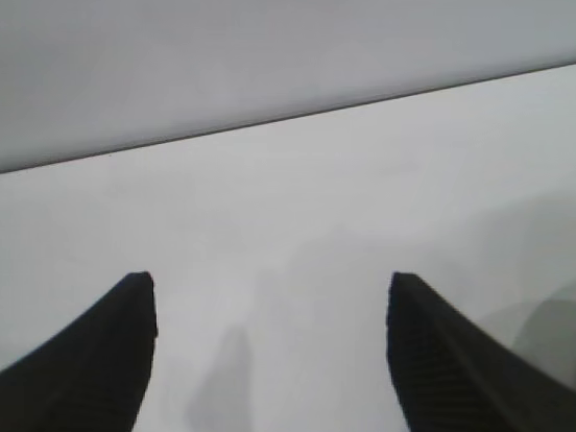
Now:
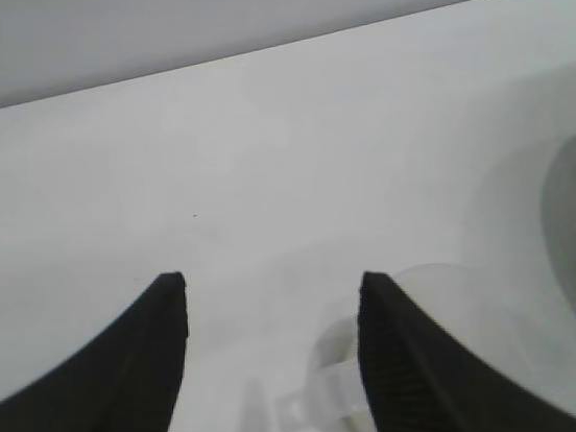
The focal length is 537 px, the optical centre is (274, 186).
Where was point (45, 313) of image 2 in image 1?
out of view
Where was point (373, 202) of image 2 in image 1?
[292, 375]
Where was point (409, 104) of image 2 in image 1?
[355, 222]
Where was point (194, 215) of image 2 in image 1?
hidden
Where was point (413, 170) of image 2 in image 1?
[350, 326]
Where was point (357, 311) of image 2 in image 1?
on the gripper
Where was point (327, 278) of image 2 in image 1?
out of view
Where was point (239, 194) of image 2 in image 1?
hidden
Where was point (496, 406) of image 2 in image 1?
on the gripper
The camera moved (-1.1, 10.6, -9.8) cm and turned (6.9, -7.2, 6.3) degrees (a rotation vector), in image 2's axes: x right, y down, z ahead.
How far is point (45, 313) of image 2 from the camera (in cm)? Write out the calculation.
Match in image 1: out of view, so can't triangulate
Depth by eye ~ 29.3 cm
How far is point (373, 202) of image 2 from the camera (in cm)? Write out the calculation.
Match in image 1: (292, 375)
Lens distortion: small
Without the rotation = (292, 375) rotated by (-6.9, 7.2, -6.3) degrees = (389, 448)
Parallax in y = 448 - 202 = 246 px
Pixels from centre = 448 - 186 = 262 px
Depth = (focal length * move down - pixels from centre * move ahead) / parallax = (537 * 10.6 - 262 * (-9.8)) / 246 = (5692.2 - (-2567.6)) / 246 = 8259.8 / 246 = 33.6 cm
